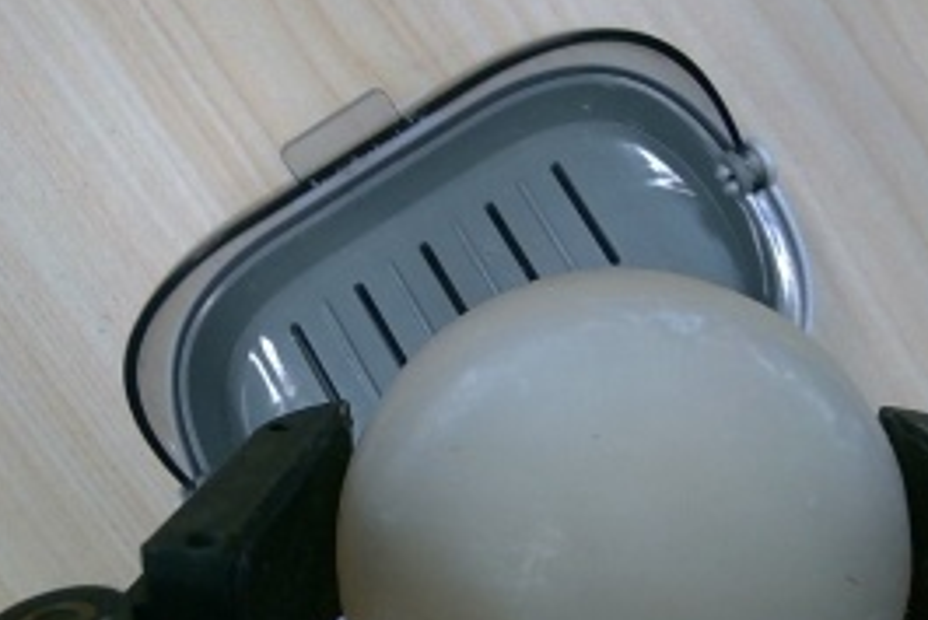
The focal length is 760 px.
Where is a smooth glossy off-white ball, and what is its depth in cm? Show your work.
Pixel: (625, 509)
Edge pixels: (341, 546), (908, 546)
Size in the image = 908 - 341 = 567 px
Physical size ≈ 6.0 cm
Distance from the camera = focal length × physical size / size in the image = 760 × 6.0 / 567 = 8.0 cm
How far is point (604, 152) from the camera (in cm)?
18.9
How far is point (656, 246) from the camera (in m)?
0.192
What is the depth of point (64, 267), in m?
0.191
